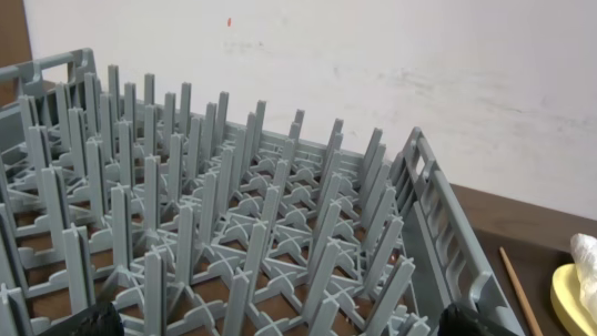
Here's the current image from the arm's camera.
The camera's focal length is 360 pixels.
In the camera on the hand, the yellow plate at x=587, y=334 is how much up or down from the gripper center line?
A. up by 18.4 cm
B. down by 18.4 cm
B
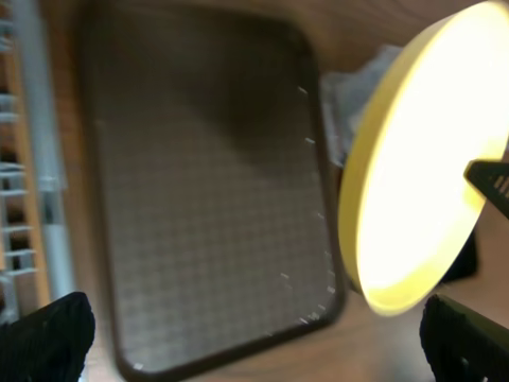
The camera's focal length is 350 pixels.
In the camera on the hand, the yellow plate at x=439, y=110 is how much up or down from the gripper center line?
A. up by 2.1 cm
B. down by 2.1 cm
A
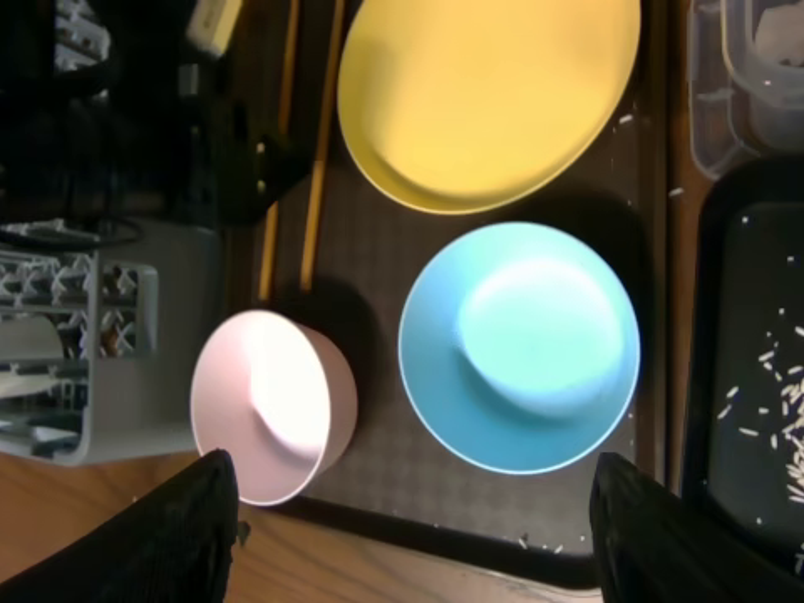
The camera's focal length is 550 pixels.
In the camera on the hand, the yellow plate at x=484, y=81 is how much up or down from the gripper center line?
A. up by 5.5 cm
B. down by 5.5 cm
A
